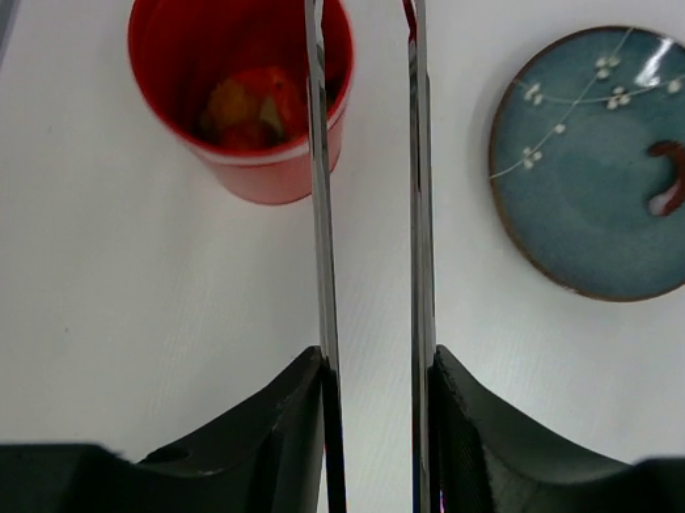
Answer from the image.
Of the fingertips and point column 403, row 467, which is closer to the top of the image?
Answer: the fingertips
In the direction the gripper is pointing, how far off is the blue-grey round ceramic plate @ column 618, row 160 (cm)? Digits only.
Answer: 26
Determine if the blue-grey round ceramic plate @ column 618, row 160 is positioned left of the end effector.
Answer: no
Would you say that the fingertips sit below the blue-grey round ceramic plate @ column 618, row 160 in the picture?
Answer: yes
